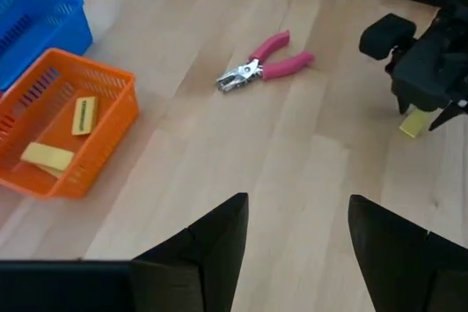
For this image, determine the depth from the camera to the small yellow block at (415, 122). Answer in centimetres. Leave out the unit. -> 37.0
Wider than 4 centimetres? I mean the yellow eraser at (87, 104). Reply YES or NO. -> NO.
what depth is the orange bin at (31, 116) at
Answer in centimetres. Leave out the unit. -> 32.3
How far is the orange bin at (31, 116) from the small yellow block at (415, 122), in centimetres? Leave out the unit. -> 46.6
